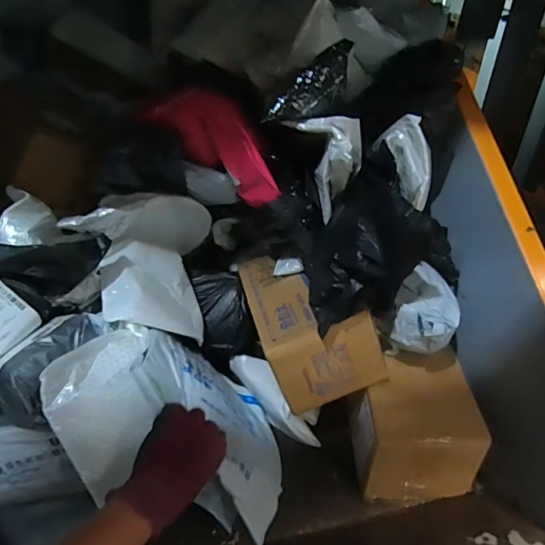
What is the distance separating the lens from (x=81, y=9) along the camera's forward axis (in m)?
0.901

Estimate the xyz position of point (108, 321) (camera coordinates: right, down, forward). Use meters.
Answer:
(-0.227, 0.068, 0.631)

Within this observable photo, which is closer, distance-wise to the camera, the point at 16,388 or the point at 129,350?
the point at 16,388

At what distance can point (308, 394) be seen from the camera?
67.0cm

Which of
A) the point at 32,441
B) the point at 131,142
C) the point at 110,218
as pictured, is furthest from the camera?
the point at 110,218

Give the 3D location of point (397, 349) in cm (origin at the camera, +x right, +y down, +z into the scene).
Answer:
(20.6, 12.7, 75.1)

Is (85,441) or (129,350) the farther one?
(129,350)

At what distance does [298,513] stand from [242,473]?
21.2cm

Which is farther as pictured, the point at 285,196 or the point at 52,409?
the point at 285,196

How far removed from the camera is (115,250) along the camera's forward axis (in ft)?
2.426

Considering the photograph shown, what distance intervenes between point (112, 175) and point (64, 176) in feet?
0.430

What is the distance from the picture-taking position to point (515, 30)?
4.978ft

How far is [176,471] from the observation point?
47.4 centimetres

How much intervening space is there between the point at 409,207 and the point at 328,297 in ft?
0.504

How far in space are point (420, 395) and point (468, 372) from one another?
134 mm

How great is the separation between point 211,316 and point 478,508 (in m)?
0.515

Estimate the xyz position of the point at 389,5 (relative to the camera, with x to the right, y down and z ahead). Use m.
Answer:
(0.182, -0.416, 0.707)

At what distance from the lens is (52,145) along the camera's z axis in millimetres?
638

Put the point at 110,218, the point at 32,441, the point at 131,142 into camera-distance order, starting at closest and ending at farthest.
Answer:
the point at 32,441 < the point at 131,142 < the point at 110,218

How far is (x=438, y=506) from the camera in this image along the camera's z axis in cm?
69.6

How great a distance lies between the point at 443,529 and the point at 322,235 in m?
0.448

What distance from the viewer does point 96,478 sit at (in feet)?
1.687

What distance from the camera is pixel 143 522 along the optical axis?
0.431 meters
